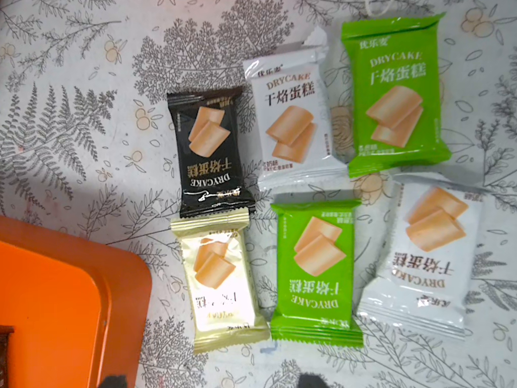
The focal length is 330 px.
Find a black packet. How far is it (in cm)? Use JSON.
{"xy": [211, 175], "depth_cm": 22.1}
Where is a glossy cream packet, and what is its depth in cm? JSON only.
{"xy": [227, 320], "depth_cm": 21.8}
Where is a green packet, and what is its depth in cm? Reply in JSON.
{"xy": [392, 46], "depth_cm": 19.1}
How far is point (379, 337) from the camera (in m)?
0.204
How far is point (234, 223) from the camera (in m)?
0.215
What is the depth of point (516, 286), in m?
0.184
